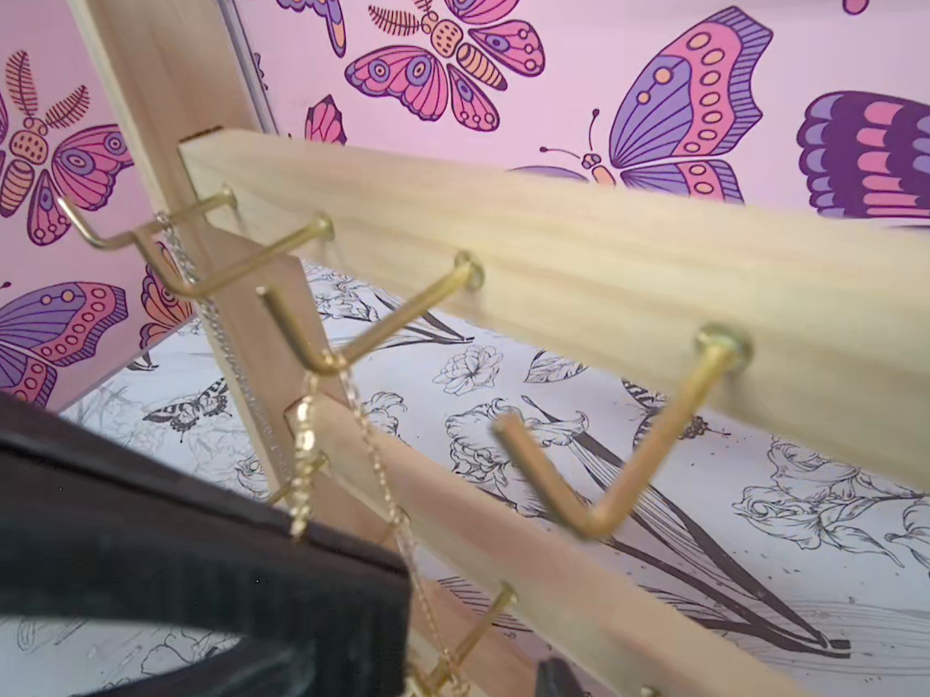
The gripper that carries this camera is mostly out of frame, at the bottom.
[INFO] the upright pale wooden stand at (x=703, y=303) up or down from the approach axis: up
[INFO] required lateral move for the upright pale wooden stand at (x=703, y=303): right
